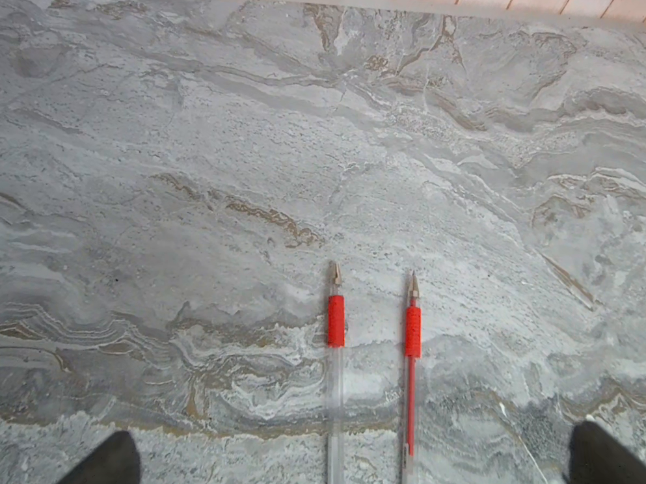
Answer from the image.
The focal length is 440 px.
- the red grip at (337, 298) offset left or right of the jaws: 1.1 cm left
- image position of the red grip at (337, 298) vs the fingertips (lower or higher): higher
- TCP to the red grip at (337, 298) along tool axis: 15.6 cm
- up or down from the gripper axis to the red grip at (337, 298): down
